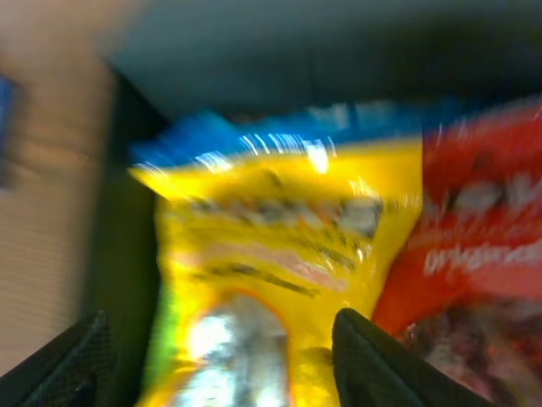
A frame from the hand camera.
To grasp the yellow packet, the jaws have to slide right.
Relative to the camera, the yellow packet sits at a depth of 14.9 cm.
